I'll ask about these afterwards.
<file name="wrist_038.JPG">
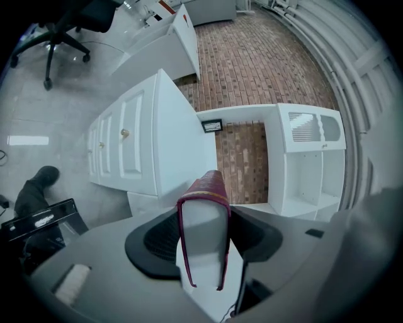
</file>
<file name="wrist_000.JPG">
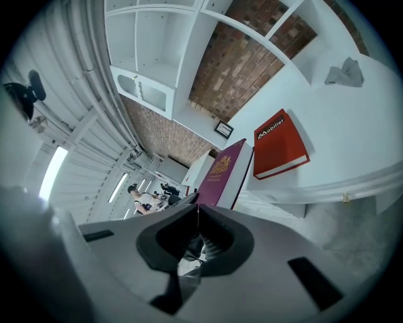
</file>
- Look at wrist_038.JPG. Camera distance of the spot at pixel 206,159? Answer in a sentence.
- The spot at pixel 206,159 sits about 30.5 inches away.
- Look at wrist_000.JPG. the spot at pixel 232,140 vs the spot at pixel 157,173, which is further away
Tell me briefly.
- Farther: the spot at pixel 157,173
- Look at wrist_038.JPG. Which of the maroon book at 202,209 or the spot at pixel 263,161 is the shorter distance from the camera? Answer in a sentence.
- The maroon book at 202,209 is in front.
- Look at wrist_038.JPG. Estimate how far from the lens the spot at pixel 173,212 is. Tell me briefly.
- Maybe 2.9 inches.
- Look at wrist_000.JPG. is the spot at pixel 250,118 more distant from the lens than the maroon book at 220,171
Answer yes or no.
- Yes.
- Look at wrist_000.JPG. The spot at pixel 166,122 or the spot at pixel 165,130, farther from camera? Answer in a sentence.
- It's the spot at pixel 165,130.
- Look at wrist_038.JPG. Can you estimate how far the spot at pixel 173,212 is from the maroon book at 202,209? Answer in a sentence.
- That's roughly 1.0 inches.
